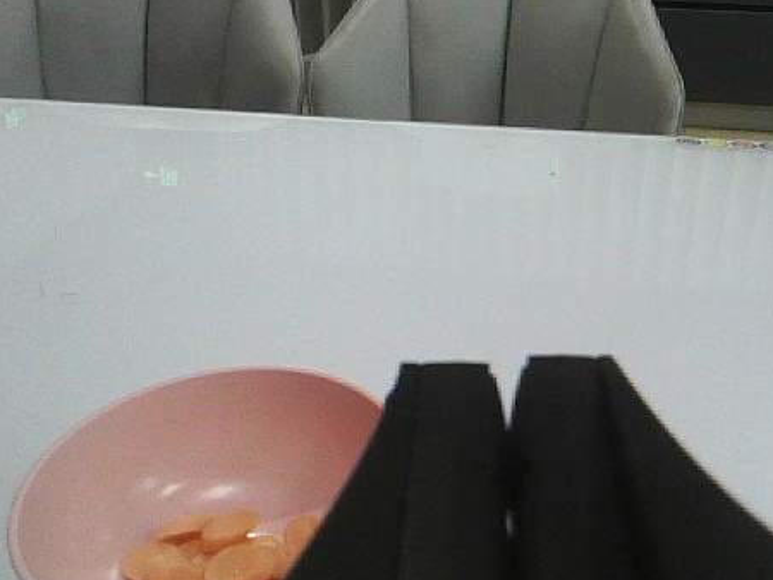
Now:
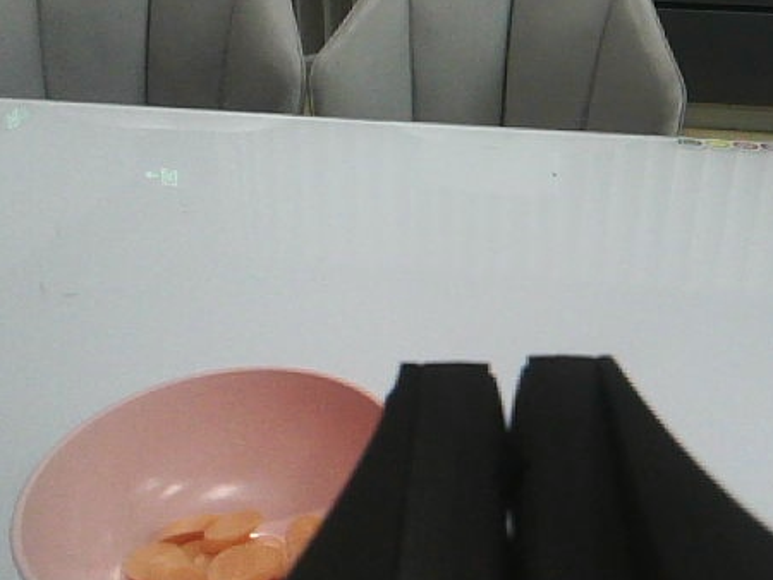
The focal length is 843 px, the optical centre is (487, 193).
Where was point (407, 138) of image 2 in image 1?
[407, 137]
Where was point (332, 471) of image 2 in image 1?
[330, 470]
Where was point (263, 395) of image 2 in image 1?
[262, 395]
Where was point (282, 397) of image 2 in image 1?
[280, 396]
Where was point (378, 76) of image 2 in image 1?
[377, 75]
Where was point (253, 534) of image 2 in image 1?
[251, 534]
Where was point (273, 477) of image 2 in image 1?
[272, 477]
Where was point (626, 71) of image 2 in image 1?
[625, 70]
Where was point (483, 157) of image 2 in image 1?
[482, 156]
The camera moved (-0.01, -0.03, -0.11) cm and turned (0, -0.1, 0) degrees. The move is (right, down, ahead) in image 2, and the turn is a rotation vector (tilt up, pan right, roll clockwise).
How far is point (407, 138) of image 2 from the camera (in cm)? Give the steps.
In image 1: (407, 137)
Lens distortion: small
With the camera's turn undone = (407, 137) rotated by (0, 0.1, 0) degrees = (408, 137)
Parallax in x = 408 - 407 = 1 px, too small to triangulate
Depth by eye ~ 85.6 cm
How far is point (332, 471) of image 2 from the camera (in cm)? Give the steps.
In image 1: (330, 470)
Lens distortion: small
With the camera's turn undone = (330, 470) rotated by (0, 0.1, 0) degrees = (332, 470)
Parallax in y = 470 - 471 = -1 px, too small to triangulate
Depth by eye ~ 35.8 cm
